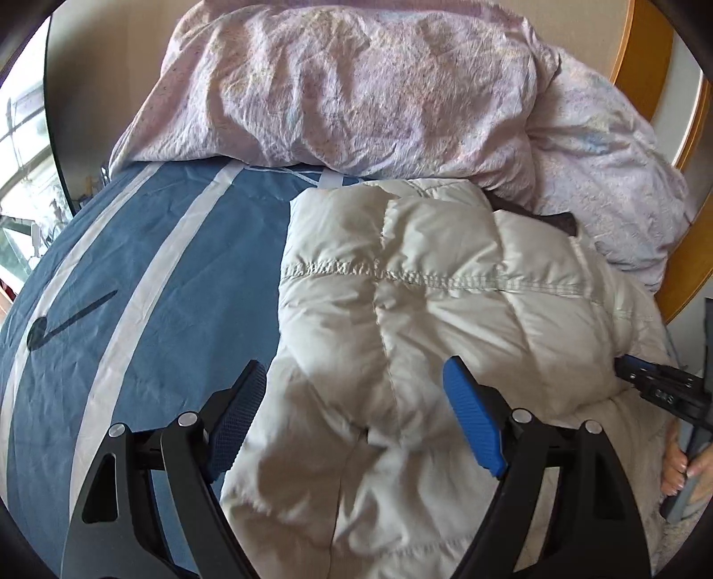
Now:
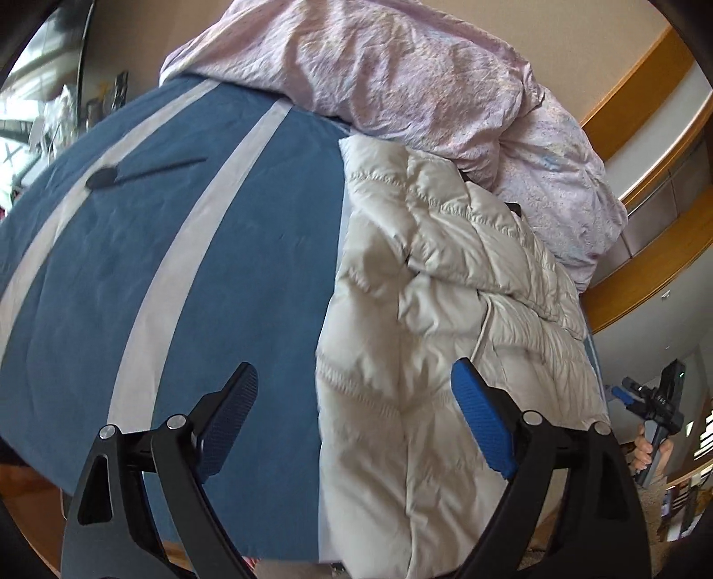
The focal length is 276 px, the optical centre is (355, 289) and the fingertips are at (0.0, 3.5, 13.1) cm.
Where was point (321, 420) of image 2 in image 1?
out of view
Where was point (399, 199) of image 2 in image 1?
[356, 306]
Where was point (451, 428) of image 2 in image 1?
out of view
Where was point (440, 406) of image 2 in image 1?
out of view
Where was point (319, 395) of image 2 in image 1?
out of view
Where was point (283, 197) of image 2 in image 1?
[194, 329]
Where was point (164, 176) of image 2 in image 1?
[79, 325]
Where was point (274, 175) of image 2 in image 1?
[191, 291]
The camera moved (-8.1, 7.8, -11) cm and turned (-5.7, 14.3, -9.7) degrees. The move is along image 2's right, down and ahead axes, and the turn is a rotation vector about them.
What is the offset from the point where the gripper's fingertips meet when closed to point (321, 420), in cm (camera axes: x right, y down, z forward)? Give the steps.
Match in image 1: out of view, so can't triangulate
Depth by eye ≈ 14.1 cm
Right of the camera ≈ -1.9 cm
Down from the camera ≈ 7.3 cm
From the fingertips = (right, down, depth) - fingertips = (-1.9, 7.3, 14.1) - (0.0, 3.5, 13.1) = (-1.9, 3.8, 1.0) cm
Between the fingers? no
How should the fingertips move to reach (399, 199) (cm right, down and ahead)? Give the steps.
Match in image 1: (356, 306)
Lens distortion: small
With the camera's turn undone = (356, 306) rotated by (5.7, -14.3, 9.7) degrees = (285, 273)
Disparity in x = 285 - 399 = -114 px
Pixels from centre = 285 - 355 = -70 px
Depth = (focal length × move right - pixels from centre × move ahead) / disparity = (276 × (-8.1) - (-70) × (-11)) / (-114) = (-2235.6 - 770) / (-114) = -3005.6 / (-114) = 26.4 cm
Right of the camera ≈ 4.4 cm
Down from the camera ≈ -9.1 cm
From the fingertips = (right, down, depth) - fingertips = (4.4, -9.1, 26.4) - (0.0, 3.5, 13.1) = (4.4, -12.6, 13.3) cm
Between the fingers? no
